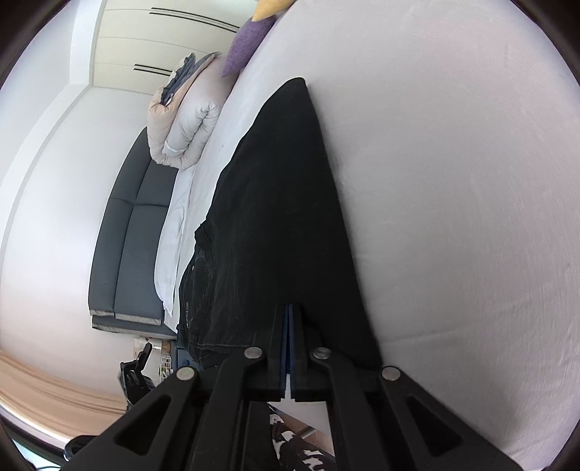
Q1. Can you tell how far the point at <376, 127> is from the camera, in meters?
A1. 0.103 meters.

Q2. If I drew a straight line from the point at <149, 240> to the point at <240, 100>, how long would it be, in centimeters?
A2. roughly 136.9 centimeters

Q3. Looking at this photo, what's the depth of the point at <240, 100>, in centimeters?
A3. It's roughly 49.0 centimeters from the lens.

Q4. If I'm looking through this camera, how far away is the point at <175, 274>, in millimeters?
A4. The depth is 1055 millimeters.

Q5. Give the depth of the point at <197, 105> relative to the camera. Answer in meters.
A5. Maybe 0.808 meters.

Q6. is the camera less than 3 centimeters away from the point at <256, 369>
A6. No

